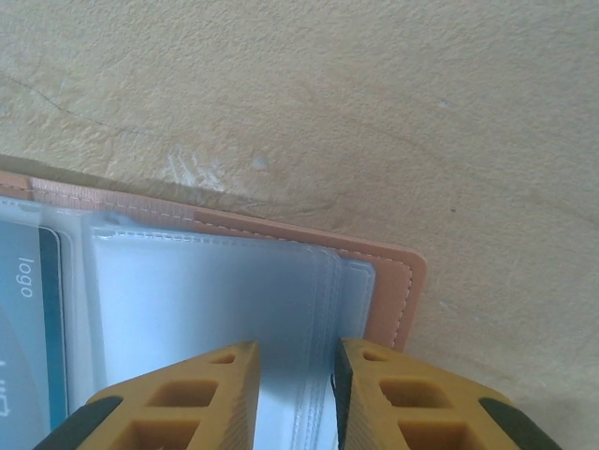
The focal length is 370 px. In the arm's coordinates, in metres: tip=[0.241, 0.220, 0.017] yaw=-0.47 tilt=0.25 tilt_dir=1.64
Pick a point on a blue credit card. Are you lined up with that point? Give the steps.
Blue credit card: at (32, 327)
Where the gripper would land: (301, 350)
Offset right in the picture ≈ -0.076 m
Offset up in the picture ≈ 0.003 m
Picture right, in the arm's axes = (cos(yaw), sin(yaw)) = (cos(-0.47), sin(-0.47)) = (0.892, -0.453)
Picture up, in the arm's axes = (-sin(yaw), cos(yaw)) = (0.453, 0.892)
Move = offset right × picture right + offset up × picture up = -0.076 × (0.892, -0.453) + 0.003 × (0.453, 0.892) = (-0.066, 0.037) m
Goal = tip + move = (0.241, 0.220) + (-0.066, 0.037) = (0.175, 0.257) m
Distance to move = √((-0.066)² + 0.037²) = 0.076 m
Lined up (within 0.02 m)? 0.076 ≥ 0.02, so no
